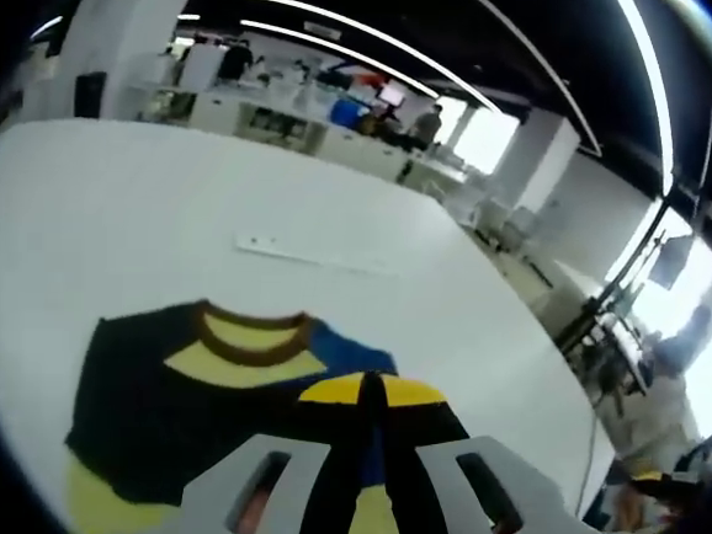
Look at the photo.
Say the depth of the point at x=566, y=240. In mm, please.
Roughly 3639 mm

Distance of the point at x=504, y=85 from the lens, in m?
Roughly 3.422 m

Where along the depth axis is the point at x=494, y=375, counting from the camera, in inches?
Roughly 14.1 in

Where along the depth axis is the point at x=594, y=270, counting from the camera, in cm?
Roughly 305.7 cm

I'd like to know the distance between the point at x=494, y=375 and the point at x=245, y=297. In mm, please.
Roughly 391 mm

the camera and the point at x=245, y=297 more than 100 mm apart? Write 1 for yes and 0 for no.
1

